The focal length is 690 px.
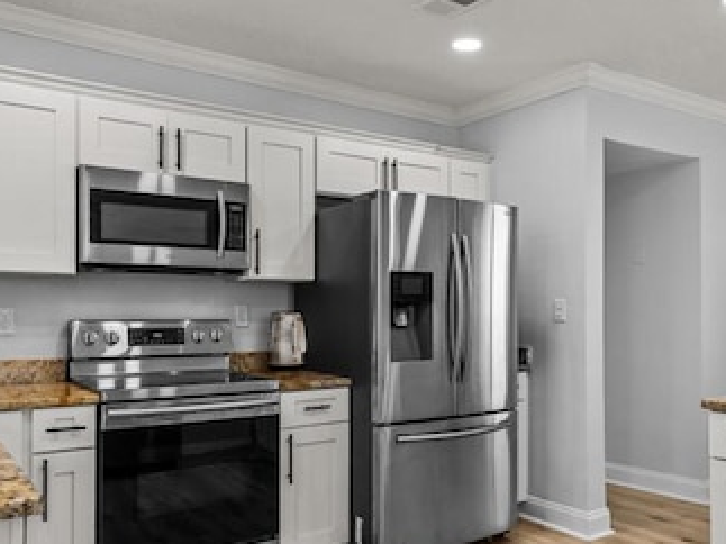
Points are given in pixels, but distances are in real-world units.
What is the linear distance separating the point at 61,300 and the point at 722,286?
3962mm

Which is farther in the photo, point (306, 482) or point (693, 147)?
point (693, 147)

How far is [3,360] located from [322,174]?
175cm

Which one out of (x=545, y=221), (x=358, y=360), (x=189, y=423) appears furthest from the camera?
(x=545, y=221)

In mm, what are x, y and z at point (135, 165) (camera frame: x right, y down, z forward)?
(-1010, -467, 3147)

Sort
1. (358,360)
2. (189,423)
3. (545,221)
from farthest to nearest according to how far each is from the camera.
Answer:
(545,221) > (358,360) > (189,423)

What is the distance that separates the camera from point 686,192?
4.47m

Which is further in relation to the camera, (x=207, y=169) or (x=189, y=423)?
(x=207, y=169)

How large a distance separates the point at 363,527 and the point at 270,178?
1756mm

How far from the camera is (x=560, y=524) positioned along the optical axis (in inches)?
147

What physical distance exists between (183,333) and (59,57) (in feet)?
4.55

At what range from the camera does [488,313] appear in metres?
3.53

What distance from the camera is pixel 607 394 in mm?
4948

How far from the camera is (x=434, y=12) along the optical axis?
3159 mm

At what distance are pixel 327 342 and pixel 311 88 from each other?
1.48 m

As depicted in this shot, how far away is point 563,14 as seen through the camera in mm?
3182

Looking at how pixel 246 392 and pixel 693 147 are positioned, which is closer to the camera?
pixel 246 392

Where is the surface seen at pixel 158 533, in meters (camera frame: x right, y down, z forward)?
(-0.81, 1.04, 2.70)

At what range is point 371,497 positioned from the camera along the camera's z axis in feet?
10.3

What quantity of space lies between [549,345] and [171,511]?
2.26m

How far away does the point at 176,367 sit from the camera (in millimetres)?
3348

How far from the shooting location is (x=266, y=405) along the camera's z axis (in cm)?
300

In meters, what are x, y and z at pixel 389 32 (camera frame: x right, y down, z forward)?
(0.13, -1.13, 3.38)
